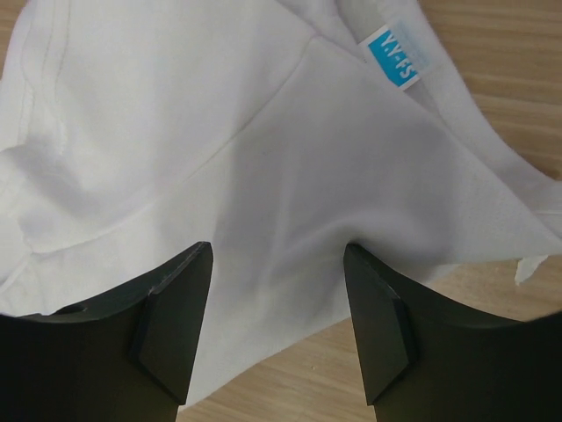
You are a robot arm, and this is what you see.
Query: In the camera's view, would moving the gripper a little to the right bring it sideways nearer to the small blue label located at (381, 46)?
1: no
2: yes
Result: 2: yes
Query: Turned upside down, would this picture show the small blue label located at (381, 46) on the gripper's left?
1: no
2: yes
Result: 2: yes
